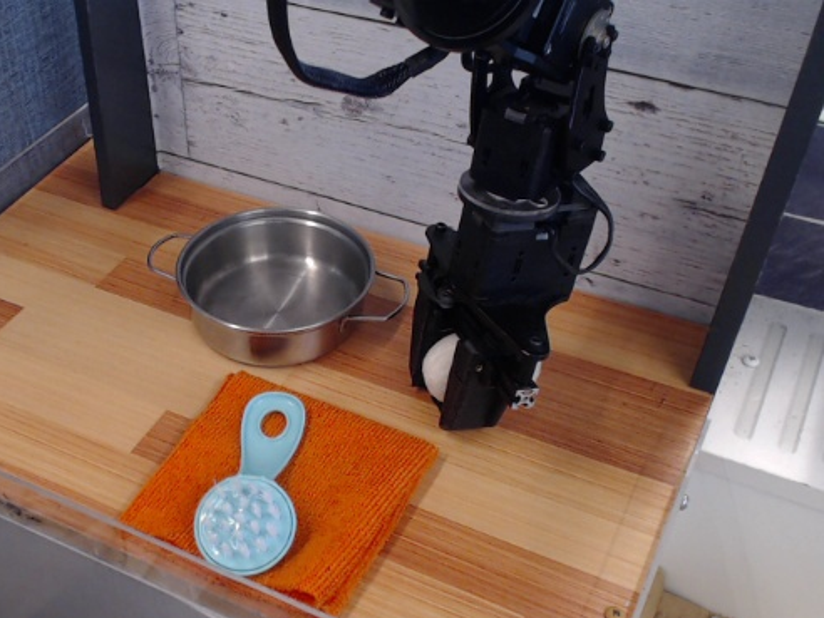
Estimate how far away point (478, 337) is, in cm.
42.9
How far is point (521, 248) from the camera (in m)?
0.405
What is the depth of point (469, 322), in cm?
43.8
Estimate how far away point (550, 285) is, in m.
0.422
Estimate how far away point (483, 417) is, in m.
0.451
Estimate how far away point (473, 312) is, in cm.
44.4
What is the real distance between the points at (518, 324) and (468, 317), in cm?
3.7
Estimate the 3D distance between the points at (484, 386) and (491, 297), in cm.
3.7
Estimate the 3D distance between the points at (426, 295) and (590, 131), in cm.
10.2
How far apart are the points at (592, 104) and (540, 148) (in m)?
0.025
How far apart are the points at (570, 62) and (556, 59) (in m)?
0.012
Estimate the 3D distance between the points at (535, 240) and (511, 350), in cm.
4.6
